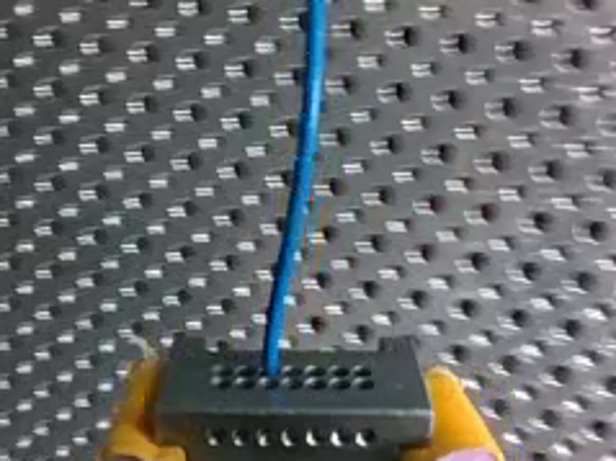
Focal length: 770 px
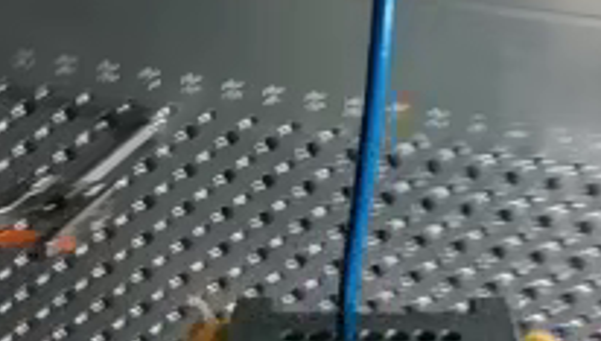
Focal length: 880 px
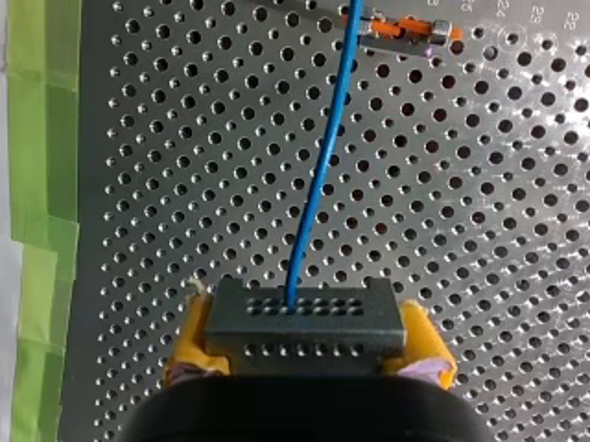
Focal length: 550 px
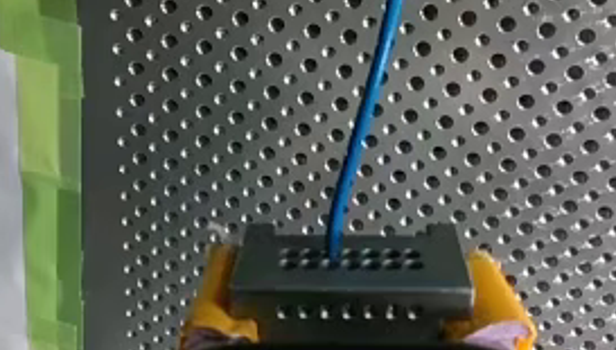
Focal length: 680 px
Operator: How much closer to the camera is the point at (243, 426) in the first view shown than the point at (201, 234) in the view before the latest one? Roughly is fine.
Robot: 277 millimetres
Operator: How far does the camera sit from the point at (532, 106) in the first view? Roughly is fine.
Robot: 292 millimetres
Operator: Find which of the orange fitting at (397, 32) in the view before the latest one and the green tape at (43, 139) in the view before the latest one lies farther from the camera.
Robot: The green tape
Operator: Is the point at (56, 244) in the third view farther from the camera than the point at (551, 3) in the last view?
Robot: Yes
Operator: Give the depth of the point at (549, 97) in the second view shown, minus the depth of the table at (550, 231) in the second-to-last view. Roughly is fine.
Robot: 55 millimetres
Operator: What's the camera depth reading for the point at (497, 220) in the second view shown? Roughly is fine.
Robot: 434 millimetres
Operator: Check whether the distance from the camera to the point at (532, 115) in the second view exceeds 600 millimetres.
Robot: No
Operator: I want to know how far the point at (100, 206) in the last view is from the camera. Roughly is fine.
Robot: 452 millimetres
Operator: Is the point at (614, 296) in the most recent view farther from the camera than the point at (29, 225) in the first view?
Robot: Yes
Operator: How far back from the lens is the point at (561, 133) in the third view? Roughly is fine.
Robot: 342 millimetres
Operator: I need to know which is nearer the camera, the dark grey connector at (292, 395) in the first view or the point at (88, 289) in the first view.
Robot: The dark grey connector at (292, 395) in the first view
